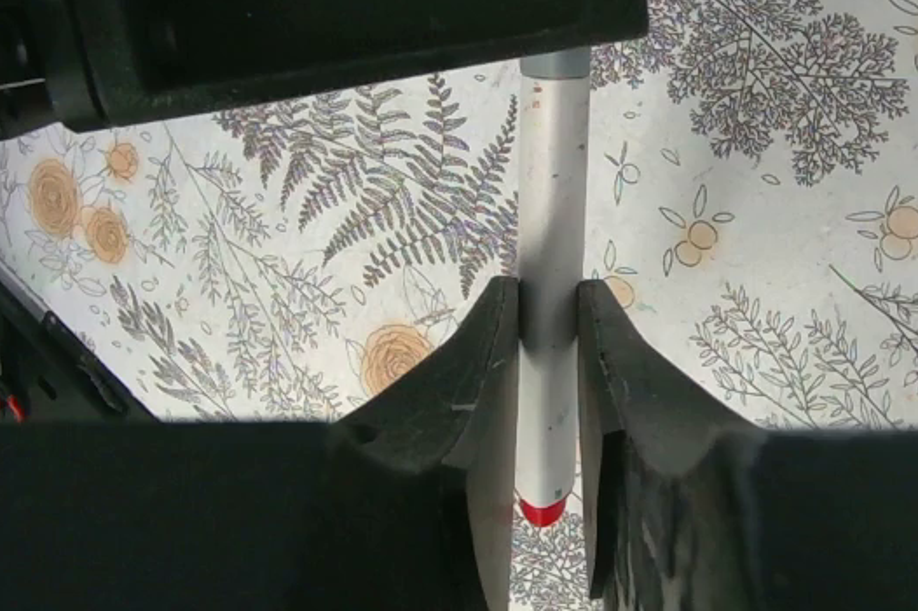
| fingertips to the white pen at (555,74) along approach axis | 18 millimeters. |
